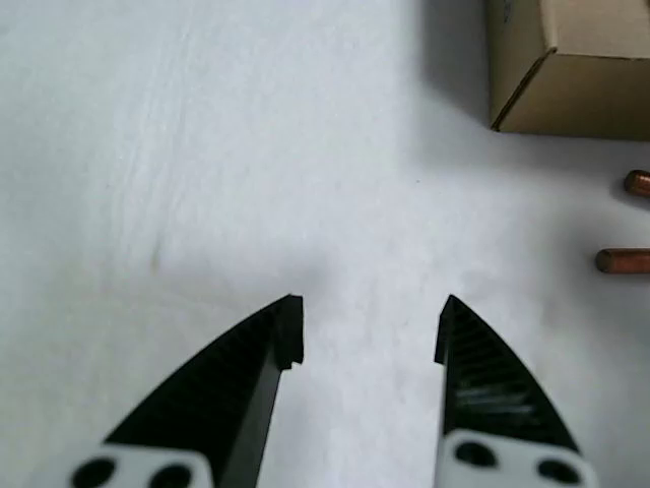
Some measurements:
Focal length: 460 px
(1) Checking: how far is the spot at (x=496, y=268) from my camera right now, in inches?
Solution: 7.0
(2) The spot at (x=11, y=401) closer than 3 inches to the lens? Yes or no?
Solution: No.
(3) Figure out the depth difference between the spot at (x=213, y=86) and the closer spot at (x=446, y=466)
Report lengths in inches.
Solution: 5.1
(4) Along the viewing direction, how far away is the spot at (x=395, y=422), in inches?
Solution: 6.4
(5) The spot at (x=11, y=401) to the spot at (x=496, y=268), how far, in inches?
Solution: 7.3
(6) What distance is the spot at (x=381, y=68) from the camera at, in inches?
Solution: 8.1
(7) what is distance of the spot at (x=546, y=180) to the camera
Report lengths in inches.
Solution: 7.5
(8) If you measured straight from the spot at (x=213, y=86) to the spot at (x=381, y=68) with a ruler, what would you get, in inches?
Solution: 3.0
